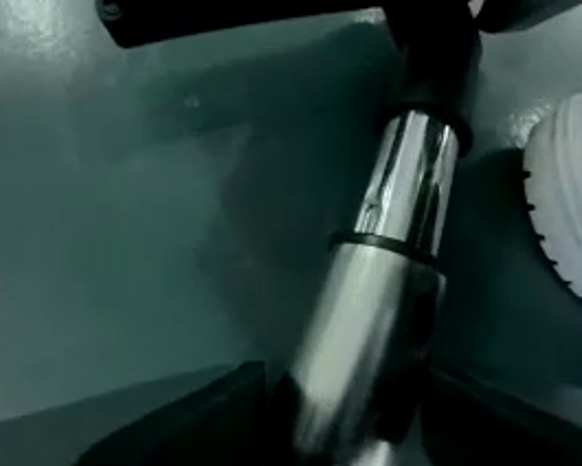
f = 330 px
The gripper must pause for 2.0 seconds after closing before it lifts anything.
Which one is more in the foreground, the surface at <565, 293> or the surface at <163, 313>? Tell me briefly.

The surface at <163, 313> is closer.

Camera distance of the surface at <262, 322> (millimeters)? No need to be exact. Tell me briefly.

I'd estimate 138 millimetres.

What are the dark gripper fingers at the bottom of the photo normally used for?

Grasping and holding objects

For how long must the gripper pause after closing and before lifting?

2.0 seconds

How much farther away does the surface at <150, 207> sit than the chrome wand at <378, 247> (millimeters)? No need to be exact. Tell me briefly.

That's about 22 millimetres.

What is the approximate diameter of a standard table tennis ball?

A standard table tennis ball is about 40 millimetres in diameter.

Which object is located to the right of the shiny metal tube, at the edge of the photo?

A white object with a ridged, curved edge is to the right of the tube.

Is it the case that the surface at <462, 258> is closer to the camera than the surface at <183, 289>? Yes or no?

No.

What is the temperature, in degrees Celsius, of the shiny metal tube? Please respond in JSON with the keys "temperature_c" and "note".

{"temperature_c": null, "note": "The temperature cannot be determined from a photo."}

